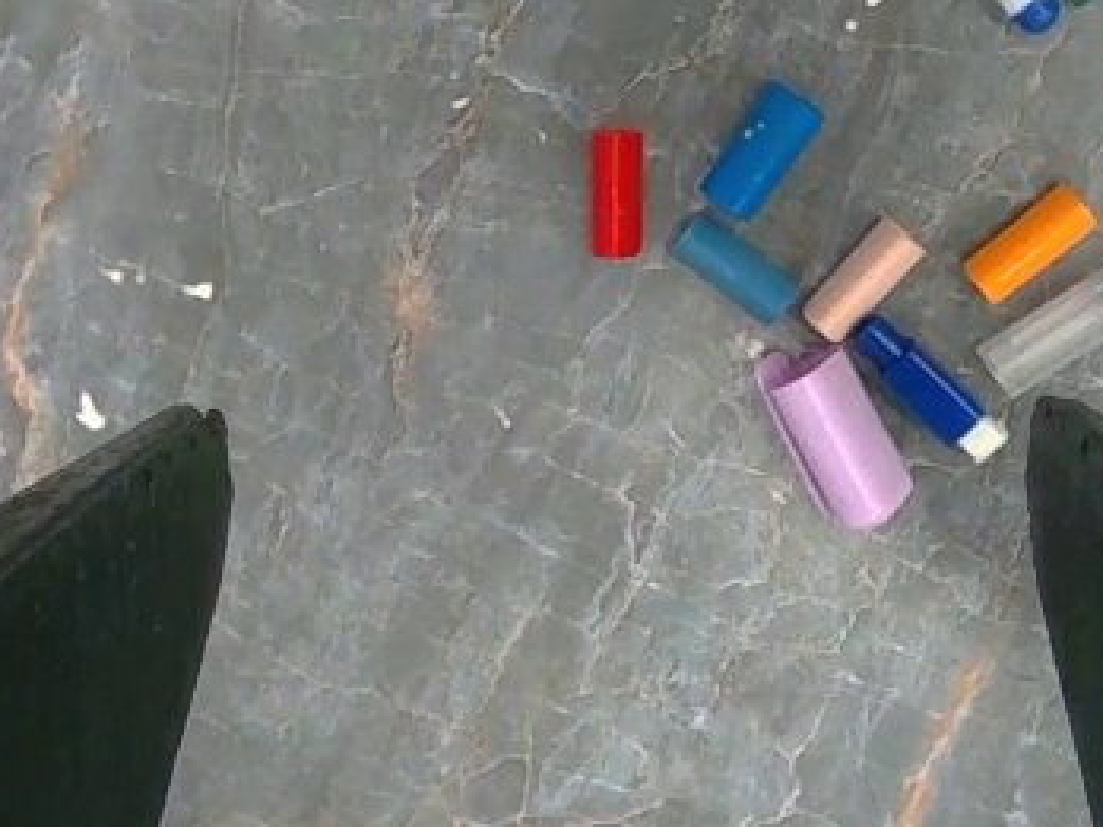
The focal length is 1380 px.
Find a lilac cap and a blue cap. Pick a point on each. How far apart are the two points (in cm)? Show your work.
Lilac cap: at (828, 419), depth: about 31.3 cm
Blue cap: at (762, 150), depth: about 31.5 cm
Gap in the image plane: about 6.3 cm
Depth gap = 31.5 - 31.3 = 0.2 cm
Distance = sqrt(gap in the image plane^2 + depth gap^2) = sqrt(6.3^2 + 0.2^2) = 6.3 cm
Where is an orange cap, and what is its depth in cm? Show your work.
Location: (1050, 223)
Edges: (976, 287), (1082, 202)
Size in pixels = sqrt((1082 - 976)^2 + (287 - 202)^2) = 136 px
Physical size: about 3.1 cm
Depth = focal length * physical size / size in pixels = 1380 * 3.1 / 136 = 31.5 cm
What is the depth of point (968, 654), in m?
0.335
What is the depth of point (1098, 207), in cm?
31.8
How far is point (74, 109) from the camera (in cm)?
35.4
